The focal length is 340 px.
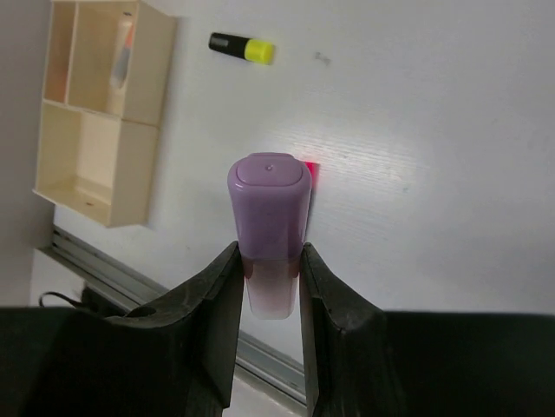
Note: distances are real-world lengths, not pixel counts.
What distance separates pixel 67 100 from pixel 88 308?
38.8 cm

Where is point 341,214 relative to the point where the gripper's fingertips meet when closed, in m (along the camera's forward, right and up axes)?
(0.263, 0.074, 0.009)

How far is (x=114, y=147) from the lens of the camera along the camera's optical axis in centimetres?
61.1

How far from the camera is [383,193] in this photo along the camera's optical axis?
387 millimetres

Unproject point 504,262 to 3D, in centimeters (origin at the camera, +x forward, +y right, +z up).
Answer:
(33.3, 21.6, -5.6)

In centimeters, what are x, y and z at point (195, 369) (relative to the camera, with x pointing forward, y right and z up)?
(6.7, -1.8, -3.2)

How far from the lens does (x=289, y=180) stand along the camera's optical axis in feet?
0.31

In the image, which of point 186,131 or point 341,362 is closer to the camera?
point 341,362

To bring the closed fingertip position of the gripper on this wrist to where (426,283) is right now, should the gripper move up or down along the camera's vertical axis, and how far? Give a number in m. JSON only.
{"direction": "down", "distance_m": 0.065}

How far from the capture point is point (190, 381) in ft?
0.21

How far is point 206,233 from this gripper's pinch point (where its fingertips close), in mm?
385

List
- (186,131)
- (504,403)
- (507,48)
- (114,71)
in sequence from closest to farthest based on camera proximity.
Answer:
1. (504,403)
2. (507,48)
3. (186,131)
4. (114,71)

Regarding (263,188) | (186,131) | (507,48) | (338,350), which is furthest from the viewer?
(186,131)

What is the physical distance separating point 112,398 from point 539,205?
38.0 cm

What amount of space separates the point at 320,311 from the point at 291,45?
1.391 feet

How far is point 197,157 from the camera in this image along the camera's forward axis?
1.705 feet

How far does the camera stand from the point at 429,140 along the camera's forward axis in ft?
1.18

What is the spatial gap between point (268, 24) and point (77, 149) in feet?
1.51

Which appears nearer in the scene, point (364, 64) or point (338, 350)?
point (338, 350)

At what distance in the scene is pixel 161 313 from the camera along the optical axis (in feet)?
0.24

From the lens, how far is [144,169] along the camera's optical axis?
547mm

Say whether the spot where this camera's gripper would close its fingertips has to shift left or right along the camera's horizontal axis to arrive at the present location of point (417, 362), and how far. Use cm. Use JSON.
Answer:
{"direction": "right", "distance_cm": 1.8}

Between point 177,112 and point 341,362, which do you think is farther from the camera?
point 177,112

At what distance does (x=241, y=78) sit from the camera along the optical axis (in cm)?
47.3

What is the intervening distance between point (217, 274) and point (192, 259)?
451 mm

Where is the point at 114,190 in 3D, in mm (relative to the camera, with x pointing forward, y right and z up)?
(509, -256, 23)

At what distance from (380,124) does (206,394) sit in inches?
14.14
